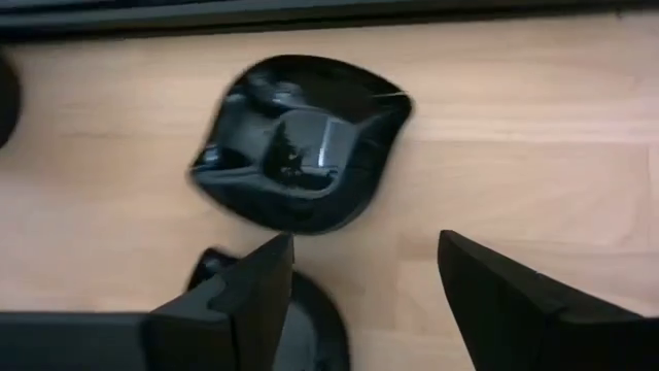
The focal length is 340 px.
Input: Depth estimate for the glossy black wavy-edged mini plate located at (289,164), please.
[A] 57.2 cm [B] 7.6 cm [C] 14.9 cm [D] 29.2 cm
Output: C
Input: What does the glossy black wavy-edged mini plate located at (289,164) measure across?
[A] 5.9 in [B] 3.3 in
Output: B
